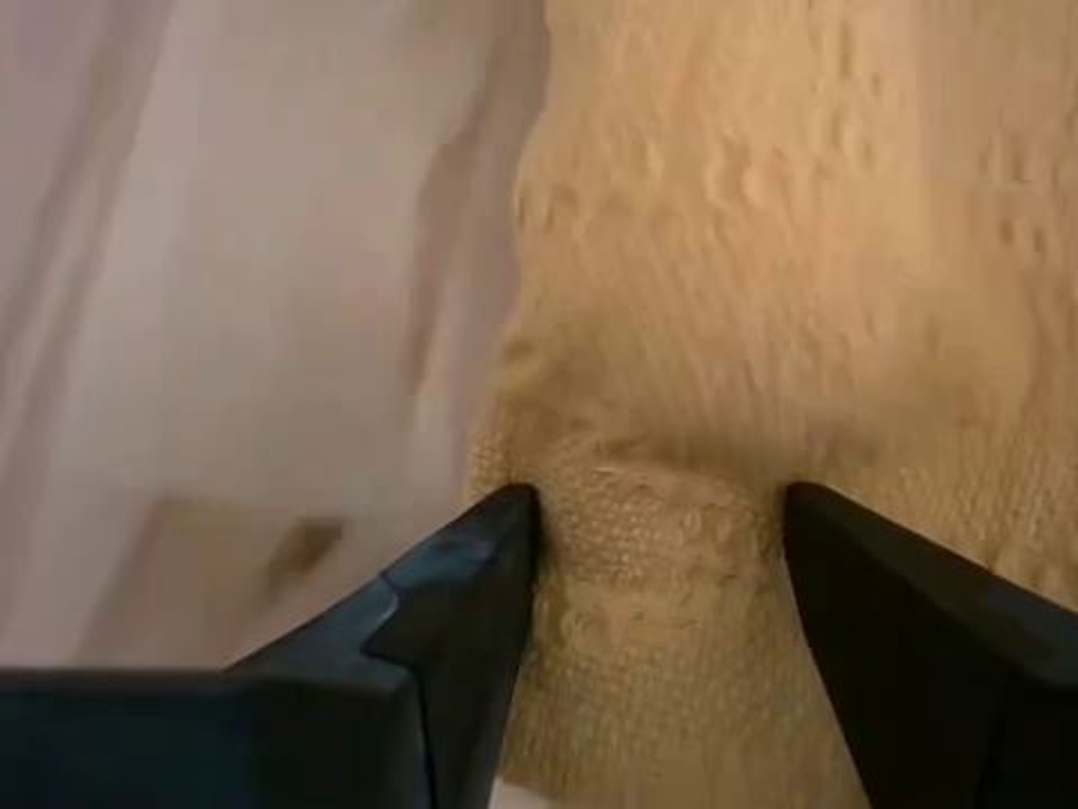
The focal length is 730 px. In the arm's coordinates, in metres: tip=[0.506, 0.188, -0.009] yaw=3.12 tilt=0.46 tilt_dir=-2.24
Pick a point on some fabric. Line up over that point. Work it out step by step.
Fabric: pixel (1009, 156)
Spot straight below the gripper: (663, 530)
Offset right in the picture ≈ 0.054 m
Offset up in the picture ≈ 0.058 m
Picture right, in the arm's axes = (cos(yaw), sin(yaw)) = (cos(3.12), sin(3.12)) = (-1.000, 0.022)
Picture up, in the arm's axes = (-sin(yaw), cos(yaw)) = (-0.022, -1.000)
Move = offset right * picture right + offset up * picture up = 0.054 * (-1.000, 0.022) + 0.058 * (-0.022, -1.000) = (-0.055, -0.057) m
New position = tip + move = (0.506, 0.188) + (-0.055, -0.057) = (0.451, 0.131) m
Distance to move = sqrt((-0.055)^2 + (-0.057)^2) = 0.079 m
Already lined up (within 0.02 m)? 0.079 >= 0.02, so no
